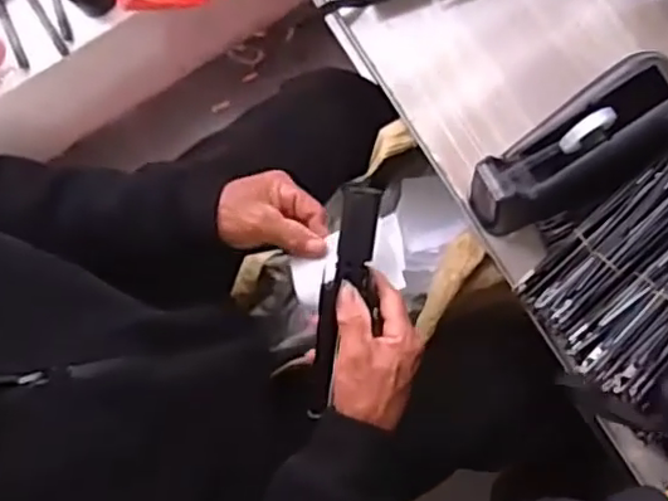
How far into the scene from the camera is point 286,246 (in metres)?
0.645

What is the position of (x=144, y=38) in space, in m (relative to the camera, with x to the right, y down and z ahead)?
(-0.316, -0.378, 1.354)

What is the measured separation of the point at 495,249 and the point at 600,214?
109mm

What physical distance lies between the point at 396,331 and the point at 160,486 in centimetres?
20.3

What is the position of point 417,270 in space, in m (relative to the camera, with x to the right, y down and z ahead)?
(0.096, 0.021, 0.775)

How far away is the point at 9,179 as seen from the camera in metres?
0.643

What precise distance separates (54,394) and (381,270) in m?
0.256

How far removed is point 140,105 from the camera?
4.705 ft

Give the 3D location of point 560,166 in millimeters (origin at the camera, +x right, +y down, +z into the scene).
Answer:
(195, -73, 579)

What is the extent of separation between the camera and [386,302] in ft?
1.994

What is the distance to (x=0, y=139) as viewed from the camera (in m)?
1.327

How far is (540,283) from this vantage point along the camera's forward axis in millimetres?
592

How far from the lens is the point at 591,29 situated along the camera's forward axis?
669mm

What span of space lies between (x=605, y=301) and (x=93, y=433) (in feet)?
1.260

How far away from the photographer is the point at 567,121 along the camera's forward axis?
56.1 cm

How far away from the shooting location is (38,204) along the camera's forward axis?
657mm

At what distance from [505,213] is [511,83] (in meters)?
0.156

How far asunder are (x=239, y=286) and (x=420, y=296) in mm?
185
